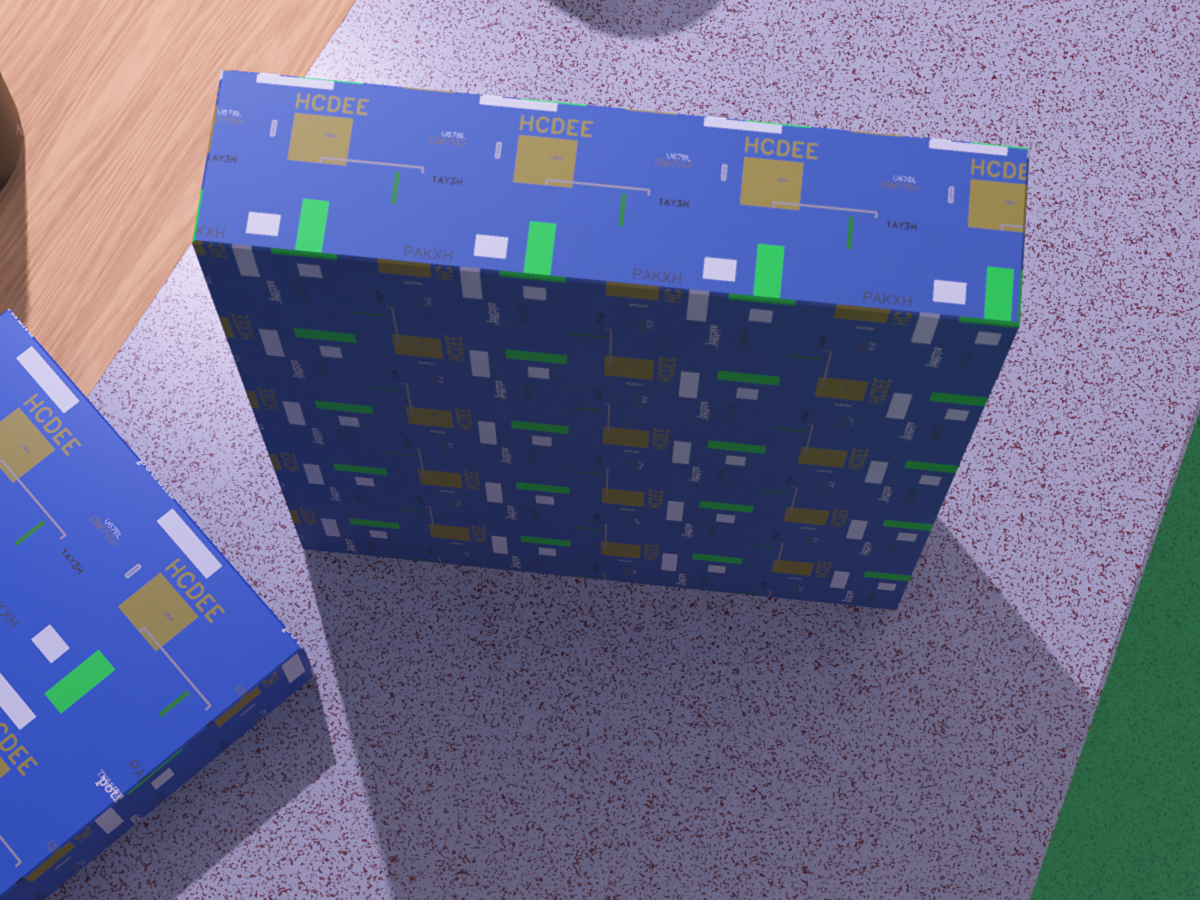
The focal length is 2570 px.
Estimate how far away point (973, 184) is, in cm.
68.9
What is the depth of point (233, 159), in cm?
69.0
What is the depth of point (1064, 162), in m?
1.006
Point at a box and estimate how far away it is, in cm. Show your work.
Position in the image: (608, 331)
Edge pixels: (214, 305), (994, 382)
Size in the image = √((994 - 214)² + (382 - 305)²) = 784 px
True size ≈ 22.0 cm
Distance from the camera = focal length × true size / size in the image = 2570 × 22.0 / 784 = 72.1 cm
